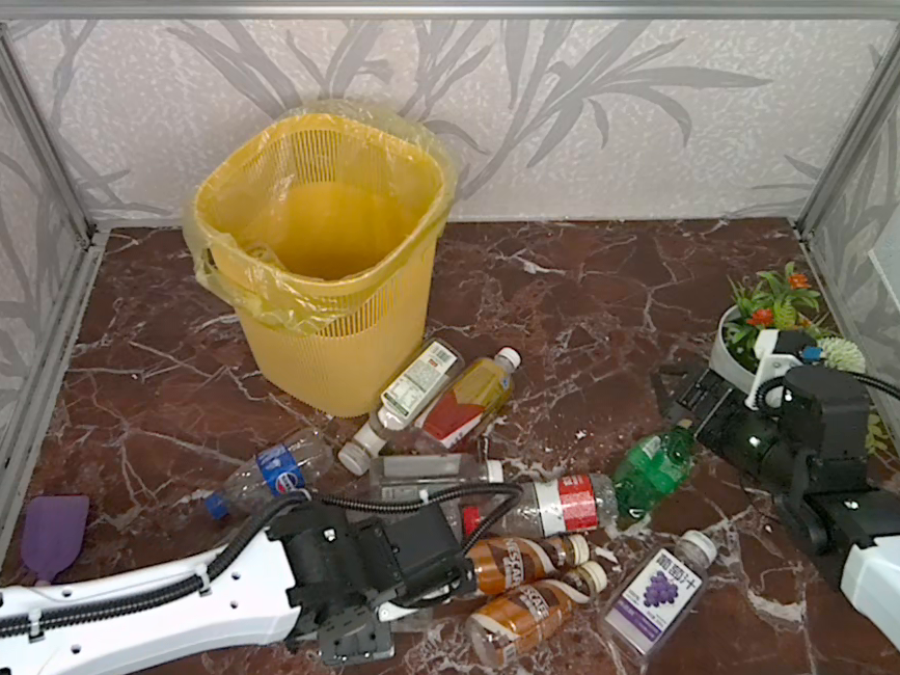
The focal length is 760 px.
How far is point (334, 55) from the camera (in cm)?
104.0
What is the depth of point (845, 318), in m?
1.166
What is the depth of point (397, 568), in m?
0.577
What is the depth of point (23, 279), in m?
1.116
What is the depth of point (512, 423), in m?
1.002
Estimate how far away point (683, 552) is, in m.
0.875
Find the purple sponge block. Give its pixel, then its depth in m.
(51, 524), 0.912 m
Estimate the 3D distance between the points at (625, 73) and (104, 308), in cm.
82.5
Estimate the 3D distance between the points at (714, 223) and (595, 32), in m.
0.411
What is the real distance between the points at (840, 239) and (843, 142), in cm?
15.8
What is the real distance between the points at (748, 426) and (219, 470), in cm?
61.8
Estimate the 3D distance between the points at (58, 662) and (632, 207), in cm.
105.4
